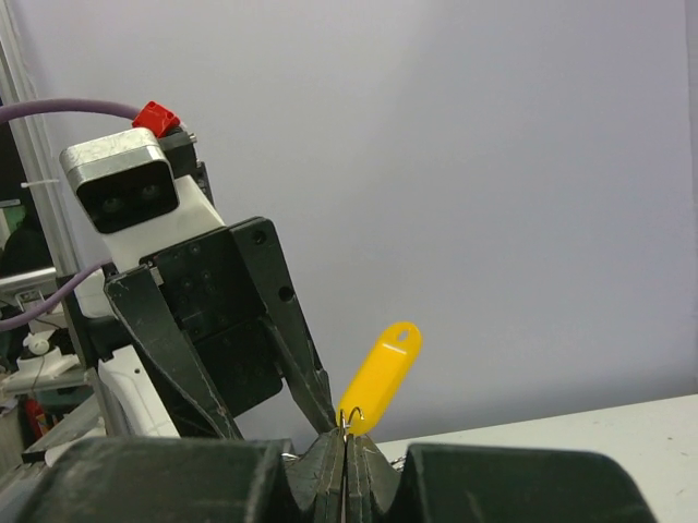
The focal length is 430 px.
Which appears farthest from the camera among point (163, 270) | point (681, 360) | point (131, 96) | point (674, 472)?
point (681, 360)

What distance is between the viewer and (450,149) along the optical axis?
664 millimetres

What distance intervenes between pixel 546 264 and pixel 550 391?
0.769ft

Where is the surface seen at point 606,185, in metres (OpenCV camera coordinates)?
(0.409, -0.117, 0.670)

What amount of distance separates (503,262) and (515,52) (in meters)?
0.319

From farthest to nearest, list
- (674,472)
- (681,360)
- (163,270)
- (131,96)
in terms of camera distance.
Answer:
(681,360) → (131,96) → (674,472) → (163,270)

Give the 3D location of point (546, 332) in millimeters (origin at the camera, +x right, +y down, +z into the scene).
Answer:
(341, 125, 729)

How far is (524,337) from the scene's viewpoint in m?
0.733

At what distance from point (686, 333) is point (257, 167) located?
769mm

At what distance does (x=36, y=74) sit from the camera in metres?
0.638

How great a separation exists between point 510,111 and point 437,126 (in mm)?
112

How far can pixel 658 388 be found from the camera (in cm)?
74.6

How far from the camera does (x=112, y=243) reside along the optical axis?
20.3 cm

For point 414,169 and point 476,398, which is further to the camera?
point 476,398

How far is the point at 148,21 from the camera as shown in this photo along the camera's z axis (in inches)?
24.87

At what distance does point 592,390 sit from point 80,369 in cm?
124.5

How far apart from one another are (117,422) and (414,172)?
65.5 centimetres

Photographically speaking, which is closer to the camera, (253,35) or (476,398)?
(253,35)

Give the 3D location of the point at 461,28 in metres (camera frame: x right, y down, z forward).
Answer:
(0.168, -0.339, 0.624)

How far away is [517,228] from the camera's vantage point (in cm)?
68.9

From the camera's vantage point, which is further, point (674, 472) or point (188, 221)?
point (674, 472)

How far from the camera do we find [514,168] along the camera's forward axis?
2.192 feet

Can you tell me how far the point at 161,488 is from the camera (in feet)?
0.112
